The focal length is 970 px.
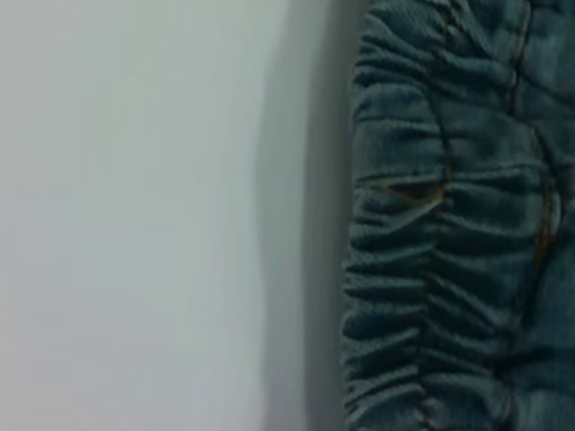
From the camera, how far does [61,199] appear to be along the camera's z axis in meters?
0.193

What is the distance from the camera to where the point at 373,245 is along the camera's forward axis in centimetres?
22.5

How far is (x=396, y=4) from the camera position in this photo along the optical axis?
235 millimetres

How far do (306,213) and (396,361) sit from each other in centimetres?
3.9

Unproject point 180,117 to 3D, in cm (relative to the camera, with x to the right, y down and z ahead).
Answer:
(-2.3, -2.1, 20.9)

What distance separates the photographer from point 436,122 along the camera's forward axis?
0.241 meters

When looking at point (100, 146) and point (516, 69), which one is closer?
point (100, 146)

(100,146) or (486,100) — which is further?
(486,100)

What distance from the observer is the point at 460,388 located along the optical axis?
23.0 centimetres

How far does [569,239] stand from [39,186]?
128 millimetres

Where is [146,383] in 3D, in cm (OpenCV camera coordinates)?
(-2.9, 3.4, 20.0)

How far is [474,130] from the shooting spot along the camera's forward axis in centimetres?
24.1

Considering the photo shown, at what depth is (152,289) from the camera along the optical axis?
0.664 feet

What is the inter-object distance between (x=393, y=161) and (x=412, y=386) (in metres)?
0.052

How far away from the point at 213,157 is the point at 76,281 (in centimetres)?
4.1

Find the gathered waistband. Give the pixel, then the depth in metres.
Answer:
[446, 261], 0.230 metres

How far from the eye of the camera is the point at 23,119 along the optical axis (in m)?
0.191
